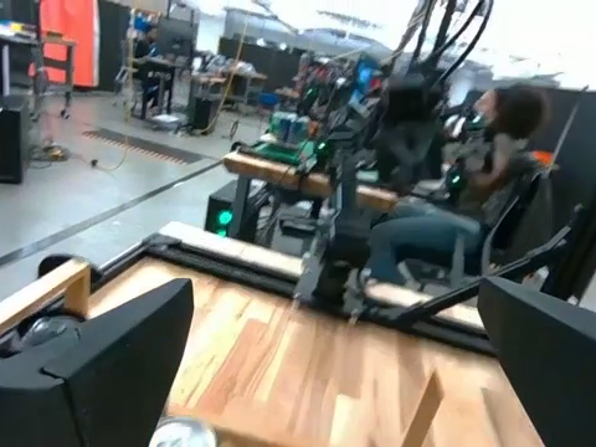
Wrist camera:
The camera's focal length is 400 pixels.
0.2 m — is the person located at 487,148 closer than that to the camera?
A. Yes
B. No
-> B
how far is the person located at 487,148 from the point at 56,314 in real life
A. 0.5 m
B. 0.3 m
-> A
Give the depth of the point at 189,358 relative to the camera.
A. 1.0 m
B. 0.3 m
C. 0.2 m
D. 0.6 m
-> D
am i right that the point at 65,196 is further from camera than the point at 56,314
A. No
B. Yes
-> B
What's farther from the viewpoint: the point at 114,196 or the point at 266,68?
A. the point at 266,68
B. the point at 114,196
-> A
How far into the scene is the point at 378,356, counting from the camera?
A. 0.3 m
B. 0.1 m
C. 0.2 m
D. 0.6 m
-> D
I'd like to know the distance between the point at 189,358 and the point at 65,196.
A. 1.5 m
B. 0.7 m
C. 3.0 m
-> C
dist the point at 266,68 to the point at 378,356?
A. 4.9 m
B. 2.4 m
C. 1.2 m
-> A
